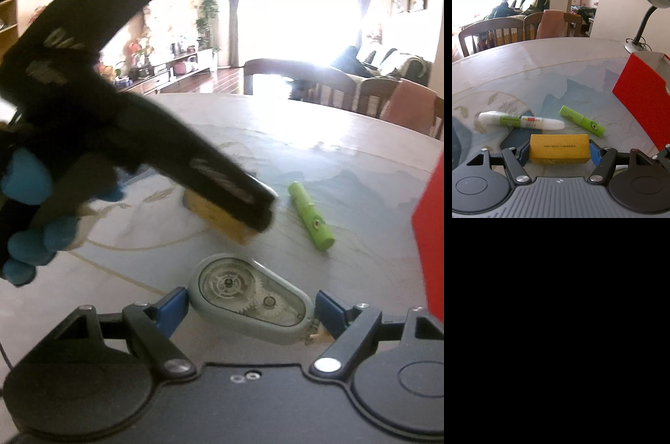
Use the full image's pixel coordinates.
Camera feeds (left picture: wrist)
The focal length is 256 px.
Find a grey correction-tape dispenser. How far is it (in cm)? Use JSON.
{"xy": [250, 306], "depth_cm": 12.5}
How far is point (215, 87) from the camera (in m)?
3.133
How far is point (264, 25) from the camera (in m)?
3.396
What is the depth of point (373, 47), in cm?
253.3
